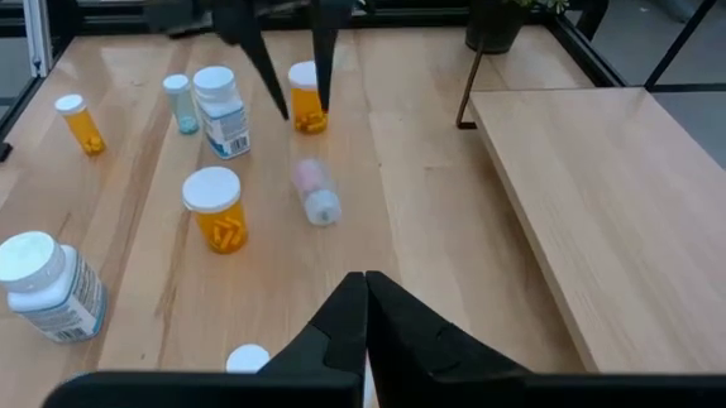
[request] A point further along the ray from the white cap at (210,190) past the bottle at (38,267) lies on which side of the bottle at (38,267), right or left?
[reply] Left.
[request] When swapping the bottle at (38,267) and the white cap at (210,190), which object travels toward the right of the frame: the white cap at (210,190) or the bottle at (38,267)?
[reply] The bottle.
